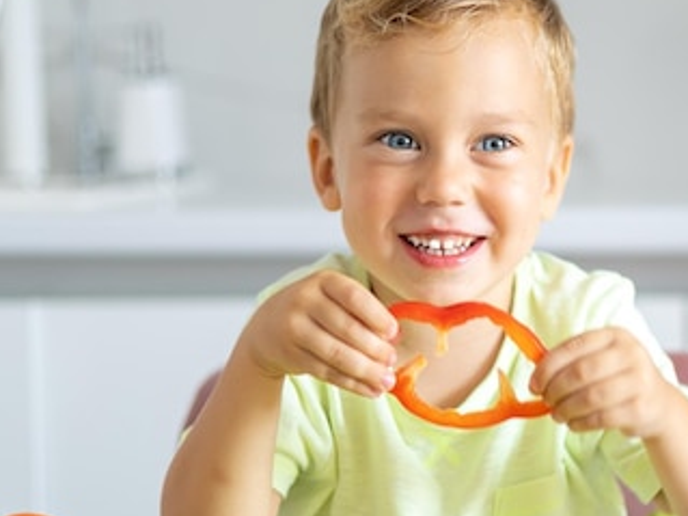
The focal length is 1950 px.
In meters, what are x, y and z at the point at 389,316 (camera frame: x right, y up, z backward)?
(0.03, -0.04, -1.22)

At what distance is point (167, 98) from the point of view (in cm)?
290

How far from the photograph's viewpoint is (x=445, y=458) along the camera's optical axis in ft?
5.06

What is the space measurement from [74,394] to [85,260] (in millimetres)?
169

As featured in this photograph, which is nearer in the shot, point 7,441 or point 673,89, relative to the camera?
point 7,441

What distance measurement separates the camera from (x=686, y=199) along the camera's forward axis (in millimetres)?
2638

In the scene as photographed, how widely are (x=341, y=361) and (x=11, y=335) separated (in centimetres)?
130

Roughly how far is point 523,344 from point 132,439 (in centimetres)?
136

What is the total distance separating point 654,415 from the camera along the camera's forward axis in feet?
4.13

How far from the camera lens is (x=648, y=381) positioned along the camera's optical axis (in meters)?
1.23

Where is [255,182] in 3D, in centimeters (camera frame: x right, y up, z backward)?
(-14, 12, -306)

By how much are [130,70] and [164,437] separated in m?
0.73

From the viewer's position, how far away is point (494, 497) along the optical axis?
5.01ft

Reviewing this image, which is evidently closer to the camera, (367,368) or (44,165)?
(367,368)

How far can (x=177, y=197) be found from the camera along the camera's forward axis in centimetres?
273

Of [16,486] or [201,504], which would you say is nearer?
[201,504]

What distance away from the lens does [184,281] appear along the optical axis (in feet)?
8.15

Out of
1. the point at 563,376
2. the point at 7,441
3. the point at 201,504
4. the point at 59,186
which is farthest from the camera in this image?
the point at 59,186

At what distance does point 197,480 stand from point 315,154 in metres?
0.28

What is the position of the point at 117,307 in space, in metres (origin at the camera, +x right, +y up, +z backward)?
(-0.28, -0.06, -2.45)

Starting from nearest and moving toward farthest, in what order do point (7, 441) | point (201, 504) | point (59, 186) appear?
point (201, 504), point (7, 441), point (59, 186)

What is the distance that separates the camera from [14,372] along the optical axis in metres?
2.46

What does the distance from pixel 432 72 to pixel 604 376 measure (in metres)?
0.27
